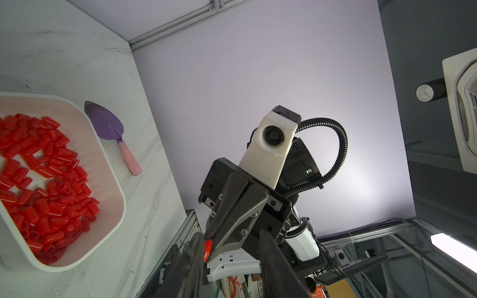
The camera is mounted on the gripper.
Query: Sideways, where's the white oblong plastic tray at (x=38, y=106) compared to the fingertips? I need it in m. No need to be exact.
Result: left by 0.33 metres
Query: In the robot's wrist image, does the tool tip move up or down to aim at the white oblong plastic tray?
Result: up
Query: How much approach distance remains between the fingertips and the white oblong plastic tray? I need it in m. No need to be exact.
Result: approx. 0.22 metres
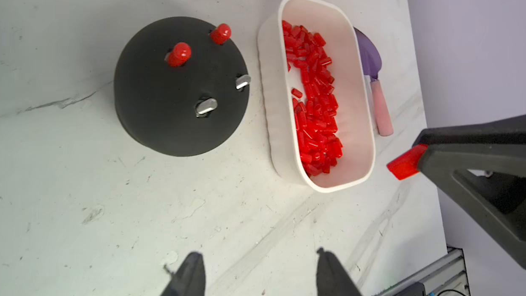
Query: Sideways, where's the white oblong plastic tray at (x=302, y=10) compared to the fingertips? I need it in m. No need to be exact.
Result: right by 0.05 metres
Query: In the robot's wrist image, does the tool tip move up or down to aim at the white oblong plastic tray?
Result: up
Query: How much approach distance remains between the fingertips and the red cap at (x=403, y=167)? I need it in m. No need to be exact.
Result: approx. 0.07 metres
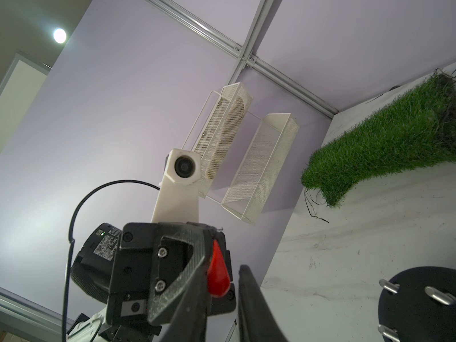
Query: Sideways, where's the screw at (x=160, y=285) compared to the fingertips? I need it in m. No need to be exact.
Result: left by 0.04 metres
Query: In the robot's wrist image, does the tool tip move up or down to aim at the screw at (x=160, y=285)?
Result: down
